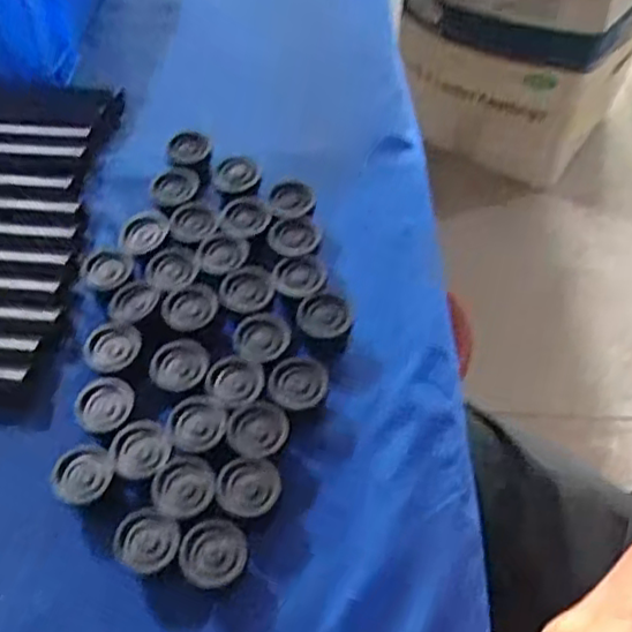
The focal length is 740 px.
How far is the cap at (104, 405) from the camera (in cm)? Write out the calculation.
Edge pixels: (74, 405), (134, 405)
Physical size ≈ 3.7 cm
Size in pixels = 134 - 74 = 60 px
Distance = focal length × physical size / size in pixels = 740 × 3.7 / 60 = 45.6 cm
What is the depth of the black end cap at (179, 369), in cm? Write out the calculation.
Edge pixels: (149, 366), (209, 365)
Physical size ≈ 3.7 cm
Size in pixels = √((209 - 149)² + (366 - 365)²) = 60 px
Distance = focal length × physical size / size in pixels = 740 × 3.7 / 60 = 45.6 cm
